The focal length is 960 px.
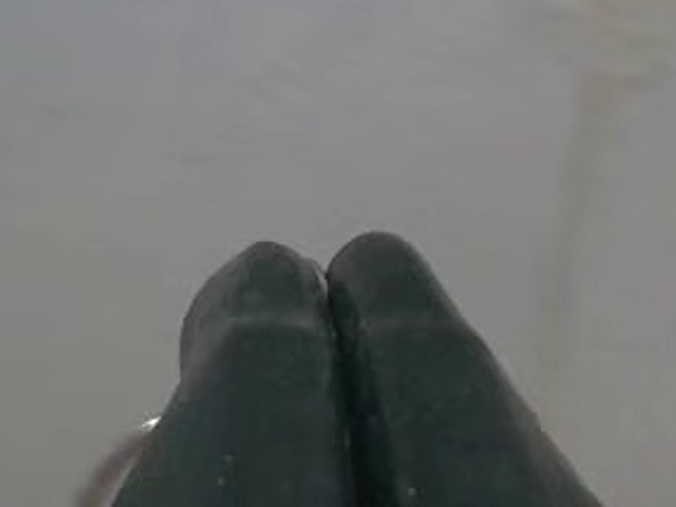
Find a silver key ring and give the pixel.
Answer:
[107,489]

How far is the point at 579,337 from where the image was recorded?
0.43m

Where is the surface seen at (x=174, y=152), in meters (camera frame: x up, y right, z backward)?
(0.048, -0.078, -0.451)

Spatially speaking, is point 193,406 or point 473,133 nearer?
point 193,406

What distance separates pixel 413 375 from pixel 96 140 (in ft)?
1.36

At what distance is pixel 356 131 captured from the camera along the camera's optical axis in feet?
1.38

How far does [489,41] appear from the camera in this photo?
1.275 feet

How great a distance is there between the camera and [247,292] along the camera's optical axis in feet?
0.27

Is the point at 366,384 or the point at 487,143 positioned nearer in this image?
the point at 366,384

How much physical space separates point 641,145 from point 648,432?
0.438ft

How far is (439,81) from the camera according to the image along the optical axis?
1.317ft

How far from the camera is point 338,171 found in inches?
16.97

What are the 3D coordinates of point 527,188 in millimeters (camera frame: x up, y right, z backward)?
(27, 78, -411)

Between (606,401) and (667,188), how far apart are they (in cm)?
10.3

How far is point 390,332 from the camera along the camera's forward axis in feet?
0.25

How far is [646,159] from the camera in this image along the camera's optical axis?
0.39 metres

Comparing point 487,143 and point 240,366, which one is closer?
point 240,366

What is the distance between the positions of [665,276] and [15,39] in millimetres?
313
